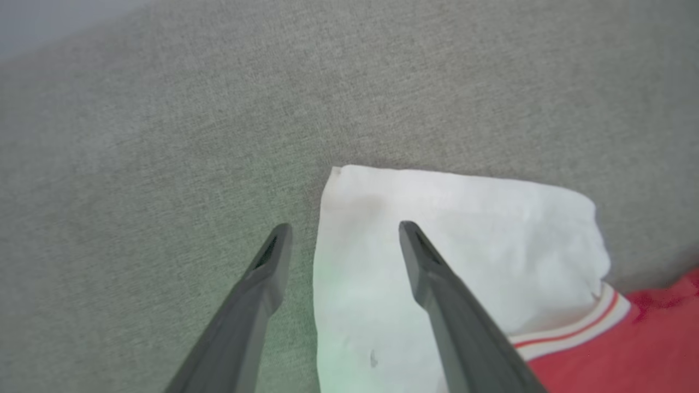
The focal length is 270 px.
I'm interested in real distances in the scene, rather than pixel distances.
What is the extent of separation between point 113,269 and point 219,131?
10.3cm

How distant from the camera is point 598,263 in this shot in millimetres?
131

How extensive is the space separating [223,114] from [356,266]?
0.381 feet

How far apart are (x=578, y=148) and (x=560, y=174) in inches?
0.77

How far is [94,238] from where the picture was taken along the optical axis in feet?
0.506

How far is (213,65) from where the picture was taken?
15.9cm

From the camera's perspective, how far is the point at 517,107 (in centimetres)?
15.0

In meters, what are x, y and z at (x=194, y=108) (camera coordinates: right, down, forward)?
(-0.092, -0.047, 0.157)

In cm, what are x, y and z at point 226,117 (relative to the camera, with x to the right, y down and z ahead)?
(-7.2, -4.1, 15.7)

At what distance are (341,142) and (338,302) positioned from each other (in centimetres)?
8.8

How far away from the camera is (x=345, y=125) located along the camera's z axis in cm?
15.6

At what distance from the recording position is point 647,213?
0.476 feet

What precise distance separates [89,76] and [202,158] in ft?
0.328

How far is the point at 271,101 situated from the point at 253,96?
1.1 cm

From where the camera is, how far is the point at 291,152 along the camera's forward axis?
15.5 centimetres

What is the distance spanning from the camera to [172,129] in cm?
15.7

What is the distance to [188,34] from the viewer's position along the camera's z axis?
0.163m

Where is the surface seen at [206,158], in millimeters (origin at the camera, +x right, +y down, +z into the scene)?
(-83, -17, 154)
